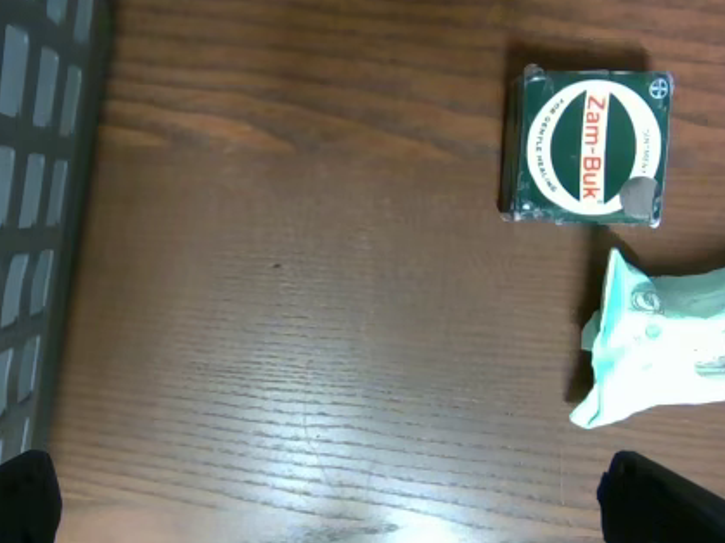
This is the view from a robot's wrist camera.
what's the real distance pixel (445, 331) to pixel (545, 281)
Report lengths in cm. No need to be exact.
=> 5 centimeters
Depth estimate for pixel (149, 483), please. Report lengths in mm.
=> 278 millimeters
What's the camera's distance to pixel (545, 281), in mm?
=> 271 millimeters
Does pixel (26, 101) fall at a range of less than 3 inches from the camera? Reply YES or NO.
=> NO
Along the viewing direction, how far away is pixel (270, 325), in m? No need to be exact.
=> 0.27 meters
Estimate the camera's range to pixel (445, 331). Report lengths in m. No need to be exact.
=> 0.27 meters
